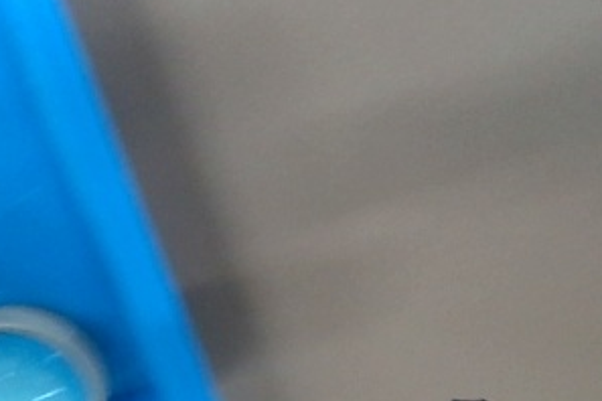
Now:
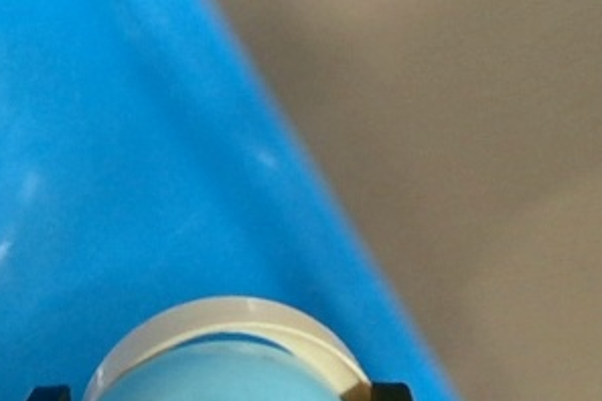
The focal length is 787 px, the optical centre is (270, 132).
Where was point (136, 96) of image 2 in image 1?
[3, 77]
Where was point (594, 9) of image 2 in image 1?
[410, 93]
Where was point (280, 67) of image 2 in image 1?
[133, 81]
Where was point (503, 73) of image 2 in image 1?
[323, 130]
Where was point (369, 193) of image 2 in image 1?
[190, 206]
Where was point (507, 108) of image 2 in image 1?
[322, 160]
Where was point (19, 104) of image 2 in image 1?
out of view
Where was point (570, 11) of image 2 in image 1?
[389, 90]
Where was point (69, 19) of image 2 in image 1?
out of view
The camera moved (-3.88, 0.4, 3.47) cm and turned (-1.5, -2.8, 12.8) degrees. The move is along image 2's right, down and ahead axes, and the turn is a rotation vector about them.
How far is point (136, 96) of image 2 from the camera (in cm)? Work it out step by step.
Match in image 1: (3, 77)
Lens distortion: small
With the camera's turn undone = (3, 77) rotated by (1.5, 2.8, -12.8) degrees = (37, 113)
Parallax in x = 37 - 136 = -99 px
Pixels from centre = 37 - 270 = -233 px
Depth = (focal length * move right - pixels from centre * move ahead) / parallax = (787 * (-3.88) - (-233) * 3.47) / (-99) = (-3053.56 - (-808.51)) / (-99) = -2245.05 / (-99) = 22.7 cm
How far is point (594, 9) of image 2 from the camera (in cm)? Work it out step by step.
Match in image 1: (410, 93)
Lens distortion: small
With the camera's turn undone = (410, 93) rotated by (1.5, 2.8, -12.8) degrees = (435, 37)
Parallax in x = 435 - 594 = -159 px
Pixels from centre = 435 - 270 = 165 px
Depth = (focal length * move right - pixels from centre * move ahead) / parallax = (787 * (-3.88) - 165 * 3.47) / (-159) = (-3053.56 - 572.55) / (-159) = -3626.11 / (-159) = 22.8 cm
